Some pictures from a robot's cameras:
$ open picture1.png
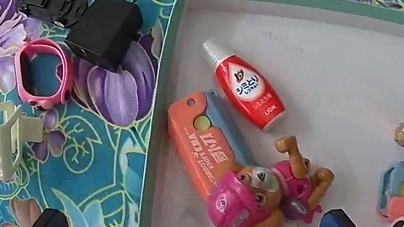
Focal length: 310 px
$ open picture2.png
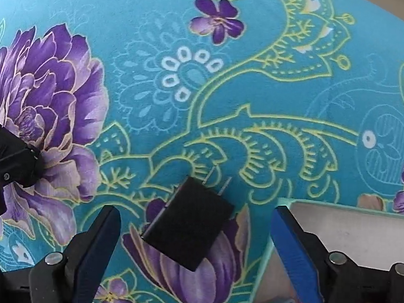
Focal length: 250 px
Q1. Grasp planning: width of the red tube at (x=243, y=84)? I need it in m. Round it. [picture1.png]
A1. 0.03

